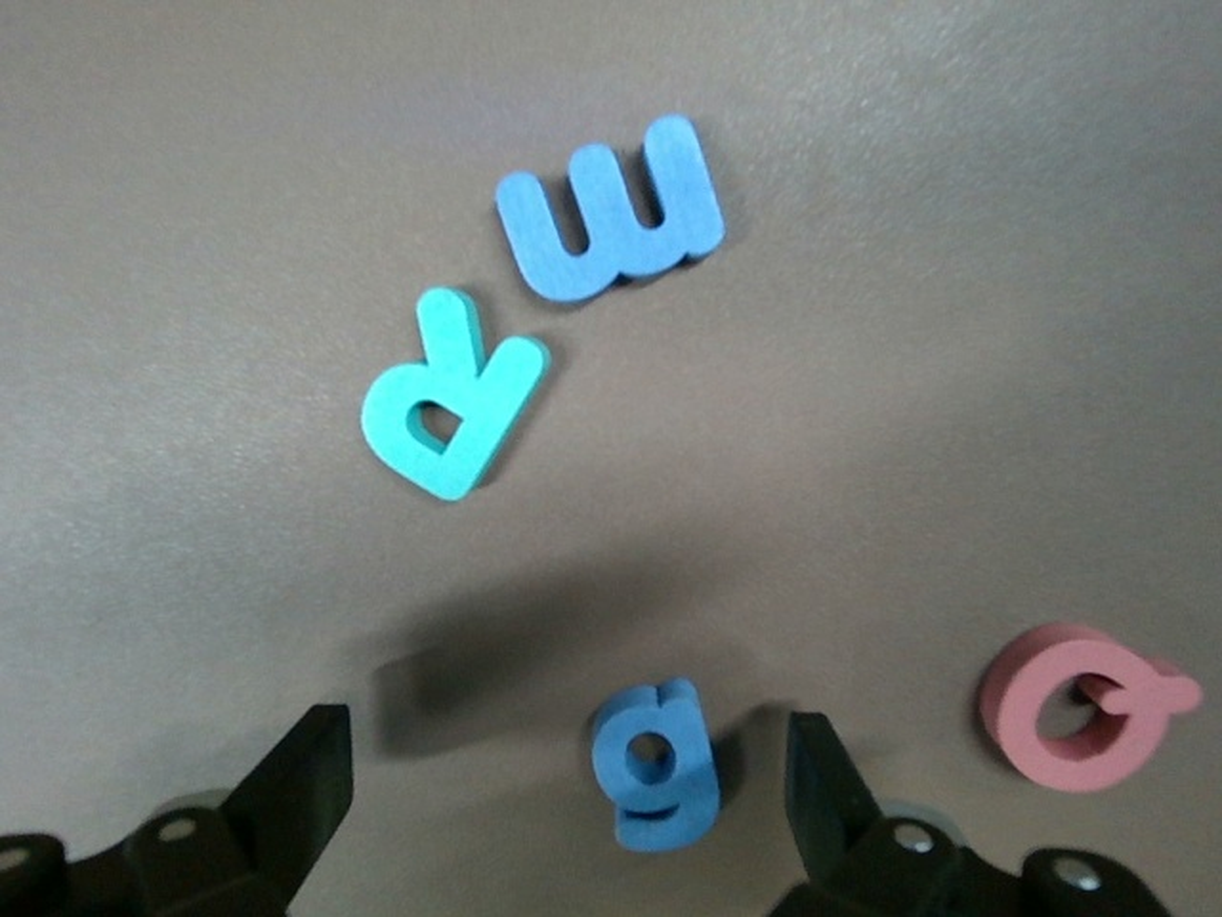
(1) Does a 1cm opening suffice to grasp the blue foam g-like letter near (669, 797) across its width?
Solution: nope
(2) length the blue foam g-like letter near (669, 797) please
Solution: 3.4cm
